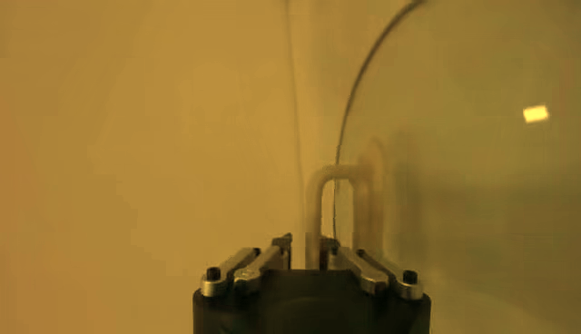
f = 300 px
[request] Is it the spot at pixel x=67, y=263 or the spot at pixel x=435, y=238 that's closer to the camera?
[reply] The spot at pixel x=435, y=238.
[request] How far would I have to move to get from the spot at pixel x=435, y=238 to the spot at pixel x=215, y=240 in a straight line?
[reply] 41.1 centimetres.
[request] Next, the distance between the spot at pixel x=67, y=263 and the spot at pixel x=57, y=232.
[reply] 5.4 centimetres.
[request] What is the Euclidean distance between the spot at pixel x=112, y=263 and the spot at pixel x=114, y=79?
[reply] 31.3 centimetres.
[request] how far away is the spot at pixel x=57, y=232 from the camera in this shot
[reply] 48.9 centimetres.
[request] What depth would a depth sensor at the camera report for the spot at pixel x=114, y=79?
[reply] 50.7 centimetres.
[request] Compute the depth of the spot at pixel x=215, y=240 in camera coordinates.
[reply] 52.4 centimetres.
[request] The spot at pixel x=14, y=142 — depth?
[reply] 48.4 centimetres.
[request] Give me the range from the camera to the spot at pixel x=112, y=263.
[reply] 49.9 centimetres.
